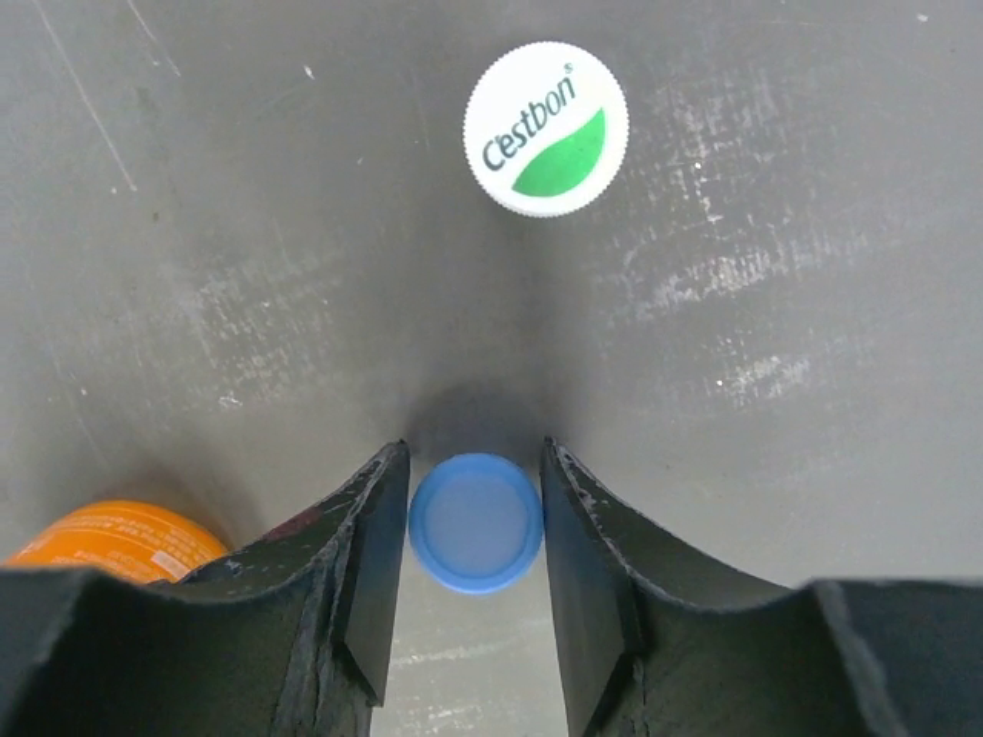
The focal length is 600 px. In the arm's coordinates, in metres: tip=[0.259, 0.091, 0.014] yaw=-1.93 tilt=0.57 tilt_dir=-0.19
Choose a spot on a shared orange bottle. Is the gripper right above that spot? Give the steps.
Shared orange bottle: pixel (139, 541)
Where the gripper would land: (476, 455)
Offset right in the picture ≈ -0.083 m
Offset up in the picture ≈ -0.021 m
Picture right, in the arm's axes = (cos(yaw), sin(yaw)) = (cos(-1.93), sin(-1.93)) = (-0.352, -0.936)
Picture up, in the arm's axes = (-sin(yaw), cos(yaw)) = (0.936, -0.352)
Move = offset right · picture right + offset up · picture up = -0.083 · (-0.352, -0.936) + (-0.021) · (0.936, -0.352) = (0.010, 0.085) m
Goal = tip + move = (0.259, 0.091) + (0.010, 0.085) = (0.269, 0.176) m
Length of the move = √(0.010² + 0.085²) = 0.086 m
Lined up (within 0.02 m)? 0.086 ≥ 0.02, so no
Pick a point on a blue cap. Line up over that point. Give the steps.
Blue cap: pixel (476, 513)
Where the gripper would land: (476, 455)
Offset right in the picture ≈ 0.001 m
Offset up in the picture ≈ -0.009 m
Picture right, in the arm's axes = (cos(yaw), sin(yaw)) = (cos(-1.93), sin(-1.93)) = (-0.352, -0.936)
Picture up, in the arm's axes = (-sin(yaw), cos(yaw)) = (0.936, -0.352)
Move = offset right · picture right + offset up · picture up = 0.001 · (-0.352, -0.936) + (-0.009) · (0.936, -0.352) = (-0.009, 0.002) m
Goal = tip + move = (0.259, 0.091) + (-0.009, 0.002) = (0.250, 0.093) m
Length of the move = √((-0.009)² + 0.002²) = 0.009 m
Already lined up (within 0.02 m)? 0.009 < 0.02, so yes
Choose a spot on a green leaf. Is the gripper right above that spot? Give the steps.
Green leaf: pixel (561, 165)
Where the gripper would land: (476, 455)
Offset right in the picture ≈ 0.017 m
Offset up in the picture ≈ 0.068 m
Picture right, in the arm's axes = (cos(yaw), sin(yaw)) = (cos(-1.93), sin(-1.93)) = (-0.352, -0.936)
Picture up, in the arm's axes = (-sin(yaw), cos(yaw)) = (0.936, -0.352)
Move = offset right · picture right + offset up · picture up = 0.017 · (-0.352, -0.936) + 0.068 · (0.936, -0.352) = (0.058, -0.040) m
Goal = tip + move = (0.259, 0.091) + (0.058, -0.040) = (0.317, 0.051) m
Length of the move = √(0.058² + (-0.040)²) = 0.070 m
Lined up (within 0.02 m)? 0.070 ≥ 0.02, so no
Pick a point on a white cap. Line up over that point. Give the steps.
White cap: pixel (547, 111)
Where the gripper would land: (476, 455)
Offset right in the picture ≈ 0.014 m
Offset up in the picture ≈ 0.078 m
Picture right, in the arm's axes = (cos(yaw), sin(yaw)) = (cos(-1.93), sin(-1.93)) = (-0.352, -0.936)
Picture up, in the arm's axes = (-sin(yaw), cos(yaw)) = (0.936, -0.352)
Move = offset right · picture right + offset up · picture up = 0.014 · (-0.352, -0.936) + 0.078 · (0.936, -0.352) = (0.068, -0.041) m
Goal = tip + move = (0.259, 0.091) + (0.068, -0.041) = (0.327, 0.050) m
Length of the move = √(0.068² + (-0.041)²) = 0.079 m
Already lined up (within 0.02 m)? 0.079 ≥ 0.02, so no
